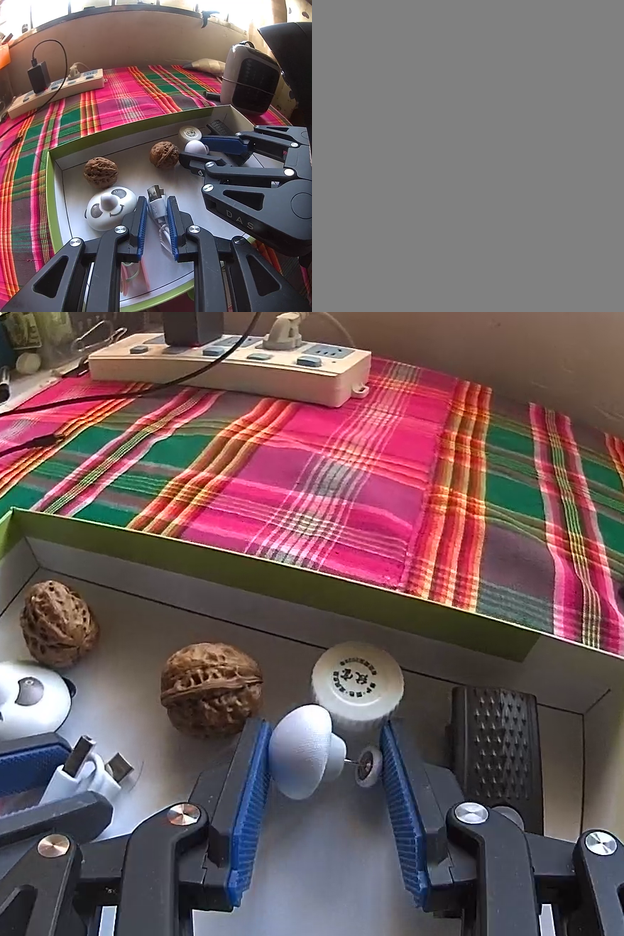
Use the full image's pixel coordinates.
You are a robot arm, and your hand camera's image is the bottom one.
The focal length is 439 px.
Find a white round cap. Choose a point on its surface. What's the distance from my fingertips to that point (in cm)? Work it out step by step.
Where the fingertips would meet: pixel (324, 743), depth ~ 12.9 cm
White round cap: pixel (357, 685), depth ~ 12.1 cm
Forward = object depth - fingertip depth = 12.1 - 12.9 = -0.8 cm
Right of the fingertips ~ 0.9 cm
Down from the fingertips ~ -1.9 cm
Total distance = sqrt(forward**2 + right**2 + down**2) = sqrt((-0.8)**2 + 0.9**2 + (-1.9)**2) = 2.2 cm
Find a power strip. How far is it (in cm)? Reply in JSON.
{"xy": [233, 364], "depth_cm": 27.8}
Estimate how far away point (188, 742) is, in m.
0.13
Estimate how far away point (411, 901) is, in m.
0.10
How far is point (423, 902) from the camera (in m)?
0.07
